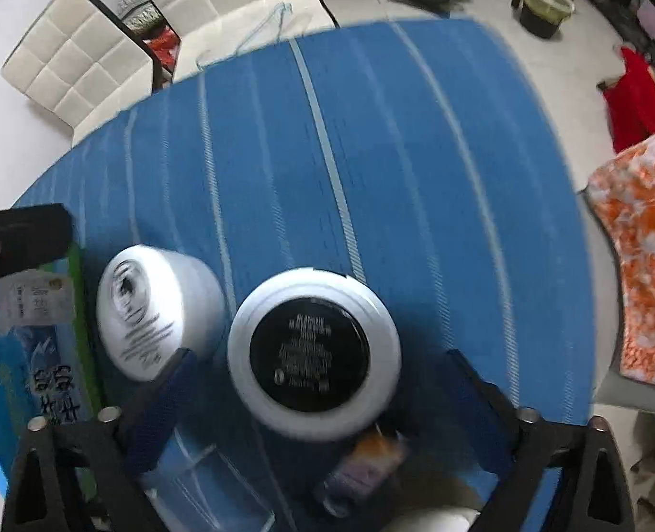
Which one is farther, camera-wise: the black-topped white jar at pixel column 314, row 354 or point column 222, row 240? Point column 222, row 240.
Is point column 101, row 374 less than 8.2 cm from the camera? No.
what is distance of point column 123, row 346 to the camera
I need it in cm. ~12.4 cm.
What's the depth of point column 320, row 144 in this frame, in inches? ~5.7 in.
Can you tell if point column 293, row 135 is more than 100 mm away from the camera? Yes.
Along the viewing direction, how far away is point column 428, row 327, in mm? ~129 mm.
